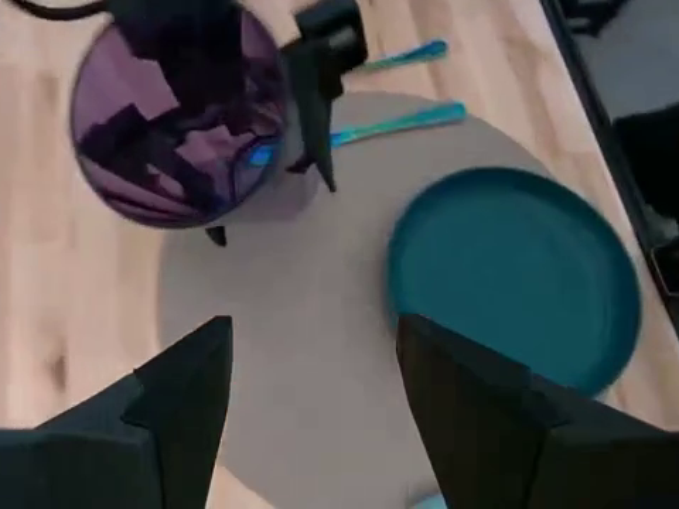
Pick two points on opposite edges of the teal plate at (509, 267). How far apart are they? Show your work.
Physical size: about 19.7 cm
Edges: (400, 219), (640, 317)
Apparent size = sqrt((640 - 400)^2 + (317 - 219)^2) = 259 px
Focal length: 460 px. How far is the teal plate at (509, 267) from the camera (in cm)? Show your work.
Depth = focal length * physical size / apparent size = 460 * 19.7 / 259 = 35.0 cm
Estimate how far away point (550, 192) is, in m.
0.387
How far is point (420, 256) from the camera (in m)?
0.383
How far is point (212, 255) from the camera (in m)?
0.391
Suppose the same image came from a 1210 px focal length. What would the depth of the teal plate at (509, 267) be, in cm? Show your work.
Depth = focal length * physical size / apparent size = 1210 * 19.7 / 259 = 92.0 cm
